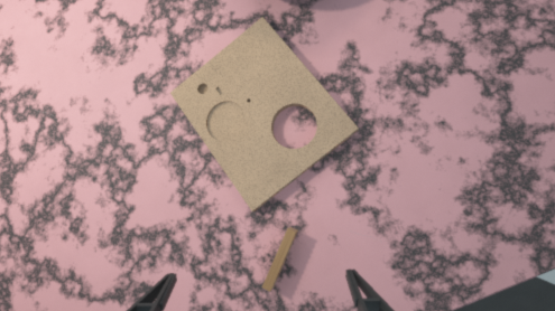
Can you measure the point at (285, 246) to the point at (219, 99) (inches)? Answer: About 7.5 inches
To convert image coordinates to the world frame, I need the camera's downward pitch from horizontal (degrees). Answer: About 76 degrees
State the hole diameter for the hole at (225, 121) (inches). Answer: About 2.0 inches
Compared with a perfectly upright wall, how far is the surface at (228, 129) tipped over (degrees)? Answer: About 90 degrees
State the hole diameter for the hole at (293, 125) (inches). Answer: About 2.1 inches
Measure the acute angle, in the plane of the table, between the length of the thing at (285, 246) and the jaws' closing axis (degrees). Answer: About 65 degrees
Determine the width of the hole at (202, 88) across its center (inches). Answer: About 0.5 inches
